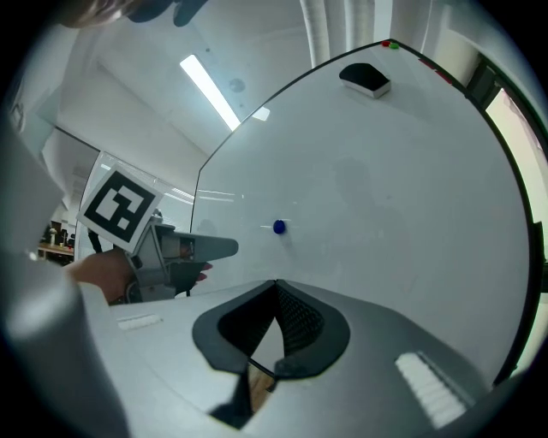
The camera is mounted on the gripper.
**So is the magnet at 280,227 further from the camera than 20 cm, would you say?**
Yes.

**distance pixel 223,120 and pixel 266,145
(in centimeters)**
232.2 cm.

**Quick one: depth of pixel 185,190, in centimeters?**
242.2 cm.

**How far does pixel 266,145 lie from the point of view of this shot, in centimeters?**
35.4 cm.

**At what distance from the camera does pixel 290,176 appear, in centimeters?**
27.7 cm.

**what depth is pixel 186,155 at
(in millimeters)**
2331 mm.

